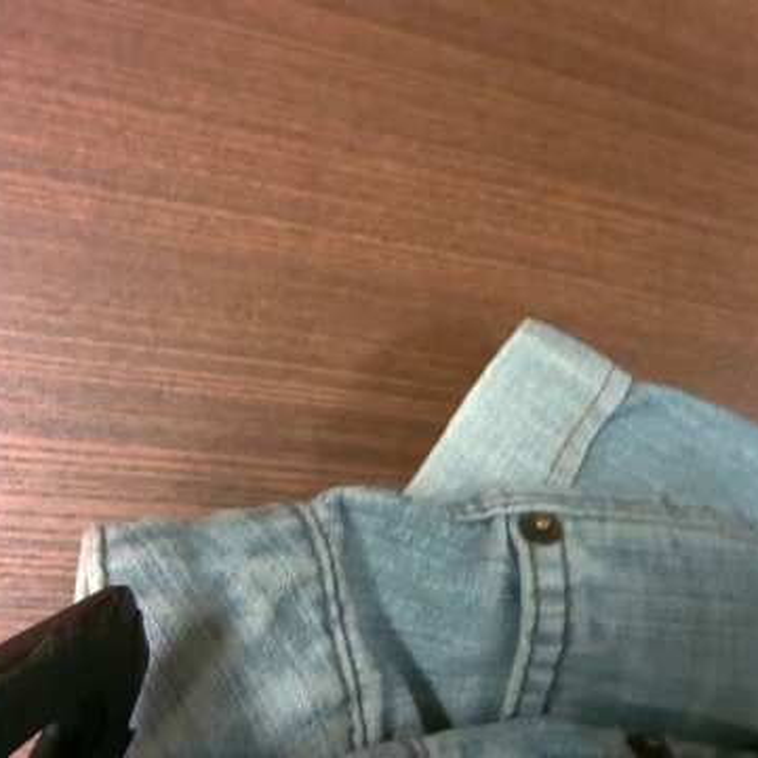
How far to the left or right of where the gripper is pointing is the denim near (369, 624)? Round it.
Something like 0.02 meters left.
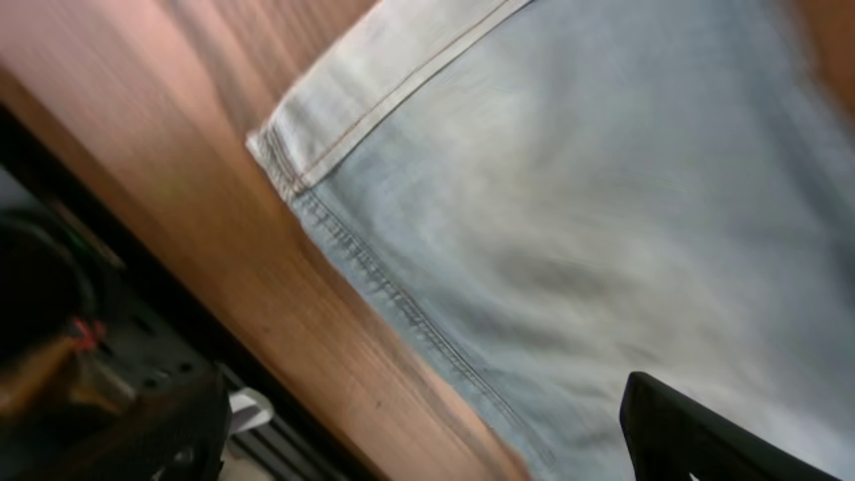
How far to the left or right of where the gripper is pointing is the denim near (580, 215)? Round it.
Something like 0.07 meters right.
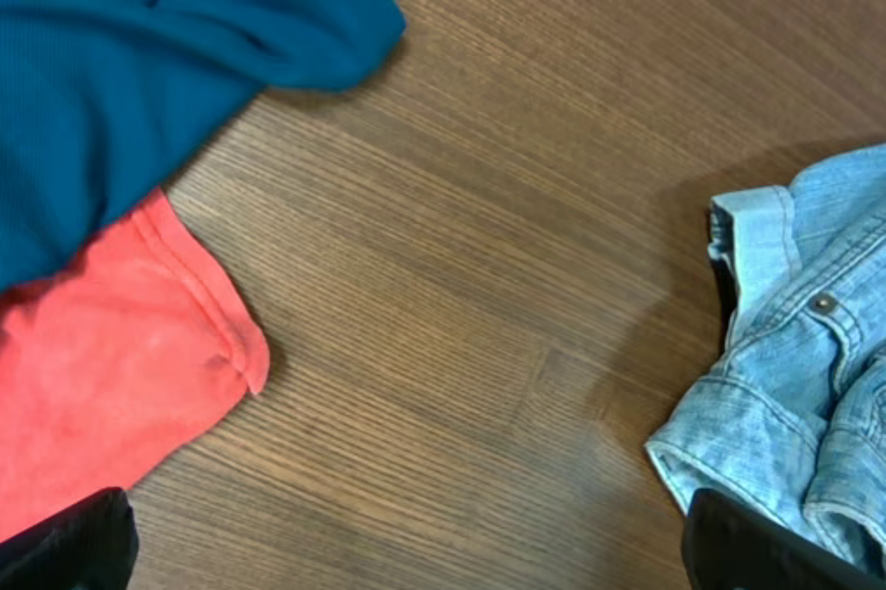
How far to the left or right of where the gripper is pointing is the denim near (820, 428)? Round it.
Something like 0.17 meters right.
